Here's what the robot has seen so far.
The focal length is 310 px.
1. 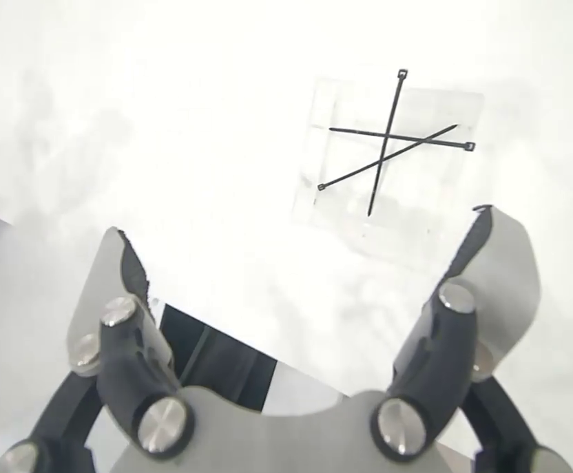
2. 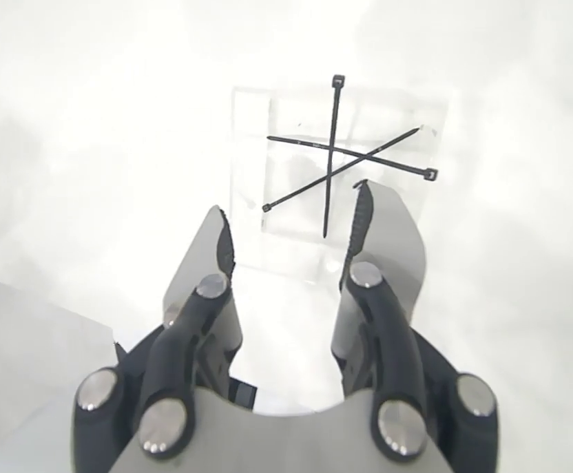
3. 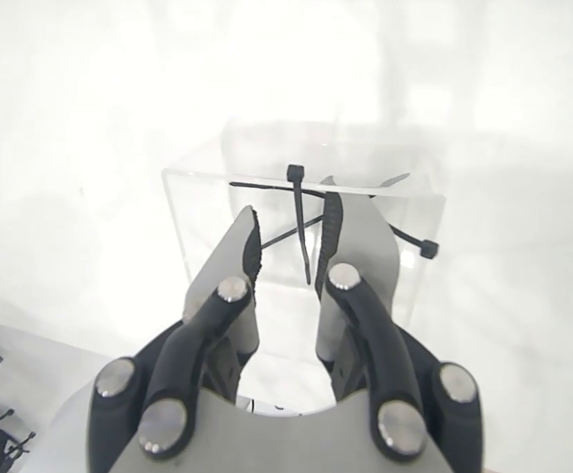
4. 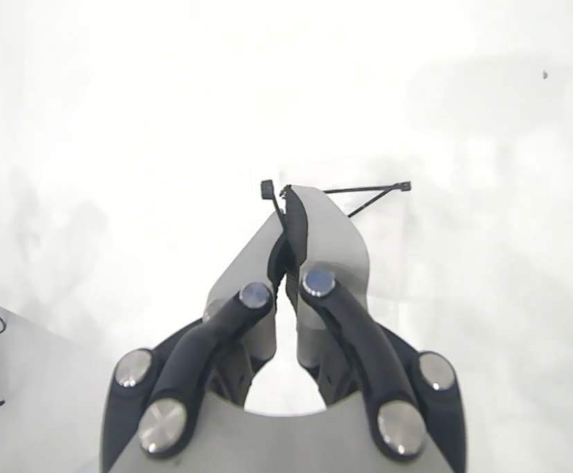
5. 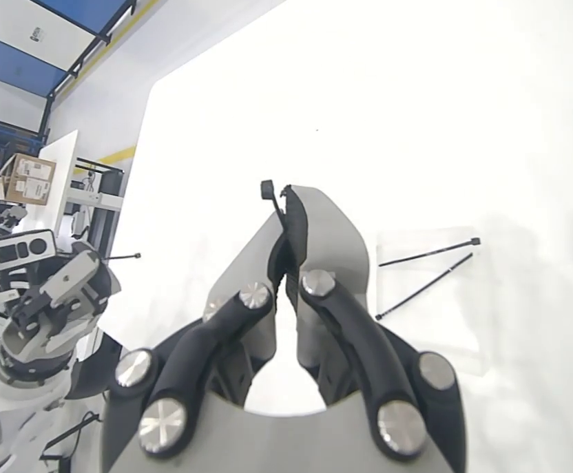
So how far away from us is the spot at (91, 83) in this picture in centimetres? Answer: The camera is 336.1 cm from the spot at (91, 83).
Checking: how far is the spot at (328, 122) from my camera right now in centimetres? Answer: Approximately 35.2 cm.
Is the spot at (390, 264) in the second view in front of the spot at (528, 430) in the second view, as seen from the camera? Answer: Yes
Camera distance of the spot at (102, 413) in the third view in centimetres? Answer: Approximately 7.6 cm.
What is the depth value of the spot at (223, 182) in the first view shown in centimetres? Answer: It's roughly 27.4 cm from the lens.
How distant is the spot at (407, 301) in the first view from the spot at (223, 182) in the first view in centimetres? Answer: Around 18.1 cm, point to point.
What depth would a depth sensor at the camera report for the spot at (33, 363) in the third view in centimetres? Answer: It's about 225.7 cm away.
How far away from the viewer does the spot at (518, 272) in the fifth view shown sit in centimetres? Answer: Its depth is about 21.1 cm.
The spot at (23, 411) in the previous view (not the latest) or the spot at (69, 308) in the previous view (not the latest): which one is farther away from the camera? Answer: Probably the spot at (23, 411) in the previous view (not the latest).
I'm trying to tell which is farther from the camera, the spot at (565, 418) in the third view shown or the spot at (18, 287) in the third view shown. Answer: It's the spot at (18, 287) in the third view shown.
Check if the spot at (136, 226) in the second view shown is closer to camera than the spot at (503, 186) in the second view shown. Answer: No
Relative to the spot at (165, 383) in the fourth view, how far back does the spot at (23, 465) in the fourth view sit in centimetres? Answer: 216.6 cm behind.
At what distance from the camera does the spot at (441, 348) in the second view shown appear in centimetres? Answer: 20.0 cm, roughly.
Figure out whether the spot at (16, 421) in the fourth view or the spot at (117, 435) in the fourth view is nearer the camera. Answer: It's the spot at (117, 435) in the fourth view.
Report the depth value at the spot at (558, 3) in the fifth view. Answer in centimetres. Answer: Close to 20.2 cm.
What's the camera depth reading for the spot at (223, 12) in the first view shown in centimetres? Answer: Somewhere near 23.6 cm.
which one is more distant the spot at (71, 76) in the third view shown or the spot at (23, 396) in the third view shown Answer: The spot at (23, 396) in the third view shown, by depth.
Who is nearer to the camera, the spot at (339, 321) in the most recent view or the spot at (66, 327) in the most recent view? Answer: It's the spot at (339, 321) in the most recent view.
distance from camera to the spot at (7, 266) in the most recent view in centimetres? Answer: Close to 33.8 cm.
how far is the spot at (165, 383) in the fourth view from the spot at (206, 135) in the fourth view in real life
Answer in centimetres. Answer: ~21.2 cm
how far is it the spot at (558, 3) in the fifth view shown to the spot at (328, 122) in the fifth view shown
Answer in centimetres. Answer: About 22.1 cm.
